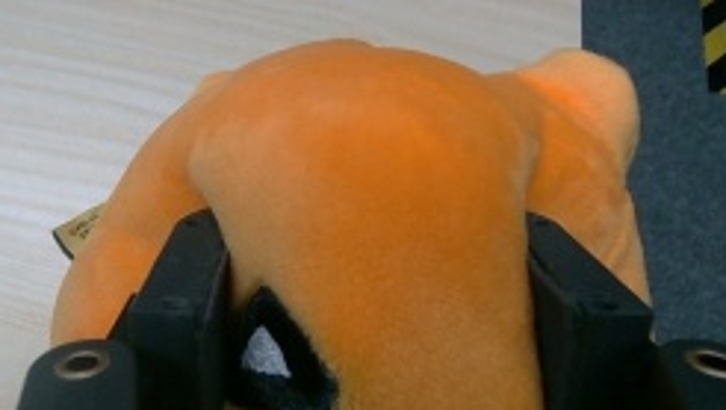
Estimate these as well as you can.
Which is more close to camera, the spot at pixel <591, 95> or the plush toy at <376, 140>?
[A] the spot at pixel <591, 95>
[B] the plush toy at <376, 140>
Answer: [B]
